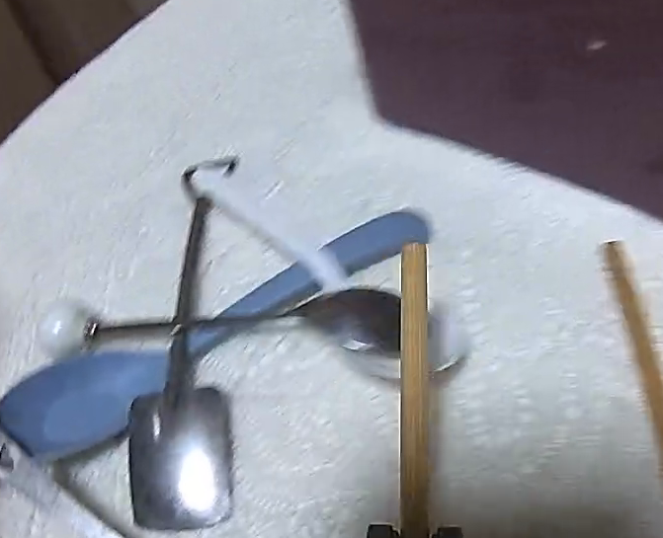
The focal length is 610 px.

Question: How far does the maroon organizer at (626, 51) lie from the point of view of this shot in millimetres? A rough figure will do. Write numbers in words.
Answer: one hundred forty-eight millimetres

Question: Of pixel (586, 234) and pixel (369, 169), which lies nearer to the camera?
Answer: pixel (586, 234)

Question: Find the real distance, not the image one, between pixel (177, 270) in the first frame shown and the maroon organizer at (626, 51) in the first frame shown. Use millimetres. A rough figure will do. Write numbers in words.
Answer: one hundred sixty-five millimetres

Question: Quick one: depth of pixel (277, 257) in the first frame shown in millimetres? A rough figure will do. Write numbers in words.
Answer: two hundred ten millimetres

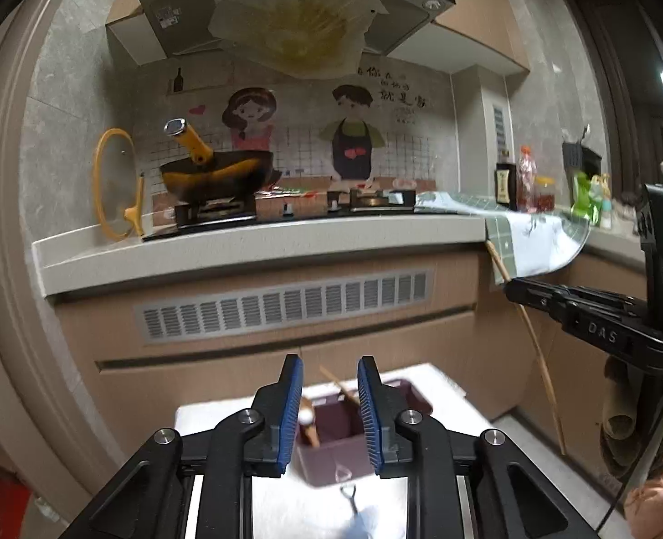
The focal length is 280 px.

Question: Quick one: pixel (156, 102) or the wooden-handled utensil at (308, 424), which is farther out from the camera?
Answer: pixel (156, 102)

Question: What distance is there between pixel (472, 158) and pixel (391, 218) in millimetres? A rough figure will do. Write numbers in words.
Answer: eight hundred ninety-one millimetres

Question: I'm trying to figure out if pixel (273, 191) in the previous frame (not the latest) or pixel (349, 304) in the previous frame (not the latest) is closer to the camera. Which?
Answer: pixel (349, 304) in the previous frame (not the latest)

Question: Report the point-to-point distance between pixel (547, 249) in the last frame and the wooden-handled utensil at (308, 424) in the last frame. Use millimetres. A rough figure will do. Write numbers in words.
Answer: seven hundred thirty-one millimetres

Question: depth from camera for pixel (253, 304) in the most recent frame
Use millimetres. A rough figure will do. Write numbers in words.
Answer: four hundred seventy-four millimetres

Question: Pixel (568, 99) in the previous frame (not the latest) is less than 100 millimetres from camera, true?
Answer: no

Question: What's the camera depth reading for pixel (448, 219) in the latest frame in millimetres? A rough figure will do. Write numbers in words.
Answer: five hundred twenty millimetres

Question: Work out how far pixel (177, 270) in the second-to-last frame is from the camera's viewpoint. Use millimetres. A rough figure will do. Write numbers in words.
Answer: two hundred nineteen millimetres

